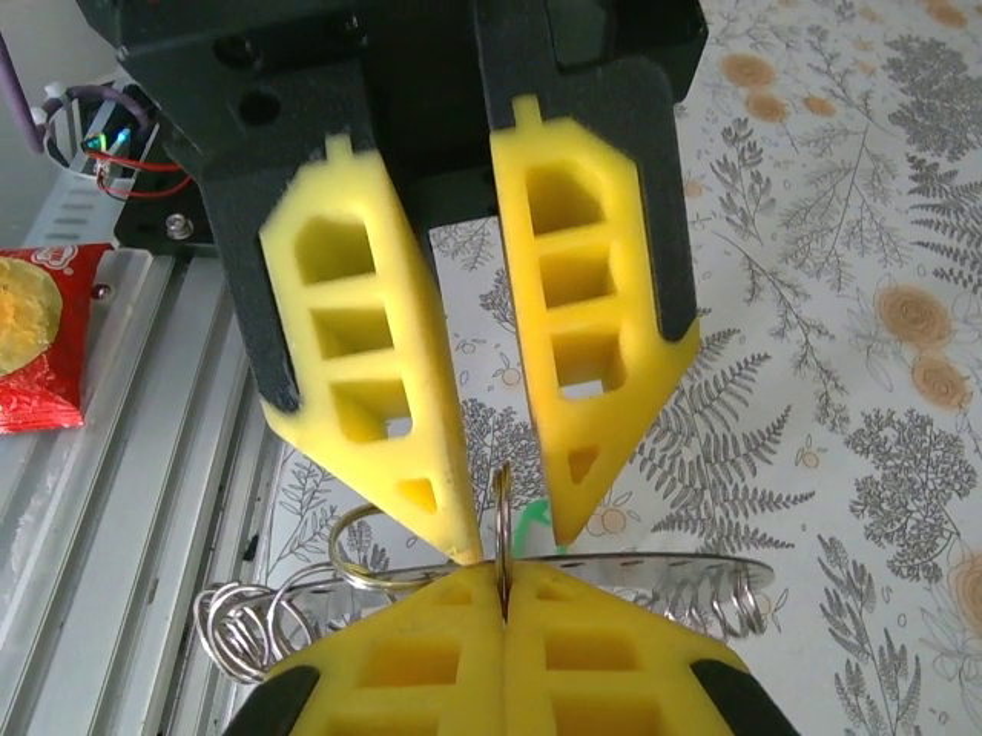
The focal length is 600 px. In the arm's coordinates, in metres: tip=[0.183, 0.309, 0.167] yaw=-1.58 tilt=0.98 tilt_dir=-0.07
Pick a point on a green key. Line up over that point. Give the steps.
Green key: at (530, 519)
Where the gripper would land: (466, 673)
Gap right in the picture ≈ 0.026 m
Gap up in the picture ≈ 0.059 m
Picture right, in the arm's axes = (cos(yaw), sin(yaw)) = (cos(-1.58), sin(-1.58)) = (-0.009, -1.000)
Picture up, in the arm's axes = (-sin(yaw), cos(yaw)) = (1.000, -0.009)
Move = gap right · picture right + gap up · picture up = 0.026 · (-0.009, -1.000) + 0.059 · (1.000, -0.009) = (0.059, -0.027) m
Goal = tip + move = (0.183, 0.309) + (0.059, -0.027) = (0.242, 0.282) m
Distance to move = √(0.059² + (-0.027)²) = 0.065 m
Lined up before moving (within 0.02 m)? 0.065 ≥ 0.02, so no
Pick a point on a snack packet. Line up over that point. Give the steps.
Snack packet: at (39, 361)
Where the gripper would land: (466, 673)
Gap right in the picture ≈ -0.185 m
Gap up in the picture ≈ 0.118 m
Picture right, in the arm's axes = (cos(yaw), sin(yaw)) = (cos(-1.58), sin(-1.58)) = (-0.009, -1.000)
Picture up, in the arm's axes = (-sin(yaw), cos(yaw)) = (1.000, -0.009)
Move = gap right · picture right + gap up · picture up = -0.185 · (-0.009, -1.000) + 0.118 · (1.000, -0.009) = (0.120, 0.184) m
Goal = tip + move = (0.183, 0.309) + (0.120, 0.184) = (0.303, 0.493) m
Distance to move = √(0.120² + 0.184²) = 0.220 m
Lined up before moving (within 0.02 m)? 0.220 ≥ 0.02, so no
